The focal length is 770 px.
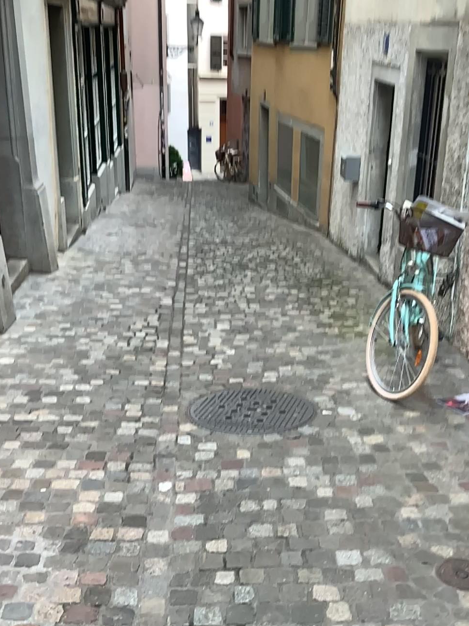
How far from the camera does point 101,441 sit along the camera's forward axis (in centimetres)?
373

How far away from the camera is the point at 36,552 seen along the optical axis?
2.77 m

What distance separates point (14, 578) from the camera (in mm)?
2618

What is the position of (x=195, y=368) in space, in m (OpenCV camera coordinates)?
(-0.24, 0.34, 4.73)

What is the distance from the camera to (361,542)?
9.49 ft

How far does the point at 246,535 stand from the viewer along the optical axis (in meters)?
2.95

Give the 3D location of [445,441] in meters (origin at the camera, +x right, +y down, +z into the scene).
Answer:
(1.03, 0.63, 3.72)

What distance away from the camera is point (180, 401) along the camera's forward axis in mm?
4264

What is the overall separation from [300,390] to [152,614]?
2116 mm

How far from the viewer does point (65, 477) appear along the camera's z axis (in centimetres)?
336

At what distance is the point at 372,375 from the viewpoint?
441cm

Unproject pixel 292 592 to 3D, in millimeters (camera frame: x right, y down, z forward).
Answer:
(199, 950, 2589)

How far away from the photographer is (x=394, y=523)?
3.01 m
